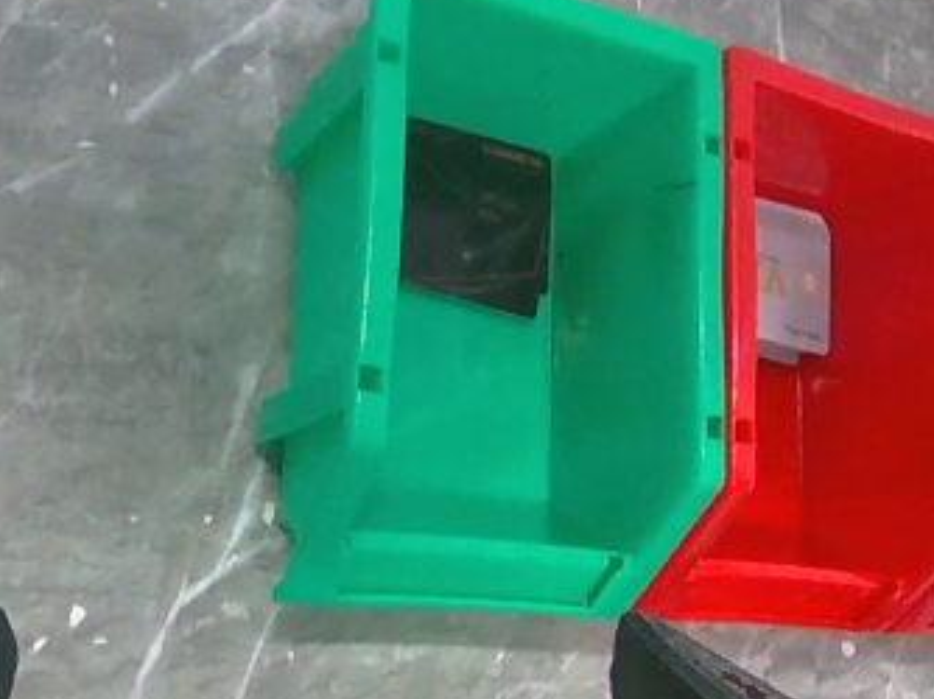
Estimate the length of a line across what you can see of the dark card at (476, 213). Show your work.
True span ≈ 5.9 cm
Edges: (472, 304), (480, 139)
Span in pixels = √((480 - 472)² + (304 - 139)²) = 165 px
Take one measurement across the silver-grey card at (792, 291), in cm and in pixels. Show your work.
True span ≈ 6.0 cm
Edges: (792, 208), (792, 362)
Span in pixels = 362 - 208 = 154 px
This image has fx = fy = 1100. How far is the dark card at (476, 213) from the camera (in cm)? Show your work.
Distance = focal length × true span / span in pixels = 1100 × 5.9 / 165 = 39.3 cm
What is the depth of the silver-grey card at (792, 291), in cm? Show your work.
Distance = focal length × true span / span in pixels = 1100 × 6.0 / 154 = 42.9 cm
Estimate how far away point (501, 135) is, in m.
0.383
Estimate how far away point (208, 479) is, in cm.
33.9
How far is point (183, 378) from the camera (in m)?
0.339
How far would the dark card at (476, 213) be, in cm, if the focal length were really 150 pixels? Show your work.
Distance = focal length × true span / span in pixels = 150 × 5.9 / 165 = 5.4 cm
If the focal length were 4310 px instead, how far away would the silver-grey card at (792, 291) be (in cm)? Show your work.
Distance = focal length × true span / span in pixels = 4310 × 6.0 / 154 = 167.9 cm
